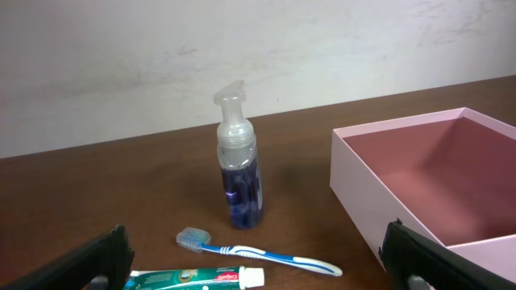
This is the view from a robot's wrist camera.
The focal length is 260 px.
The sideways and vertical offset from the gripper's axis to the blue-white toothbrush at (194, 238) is 7.5 centimetres to the left and 16.3 centimetres down.
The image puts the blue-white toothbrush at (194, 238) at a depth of 30.8 centimetres.
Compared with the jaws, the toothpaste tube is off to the left.
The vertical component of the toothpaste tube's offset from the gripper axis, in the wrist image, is 15.3 centimetres down.
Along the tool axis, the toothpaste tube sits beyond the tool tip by 9.9 centimetres.
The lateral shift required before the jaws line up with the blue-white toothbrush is 7.5 centimetres to the left.
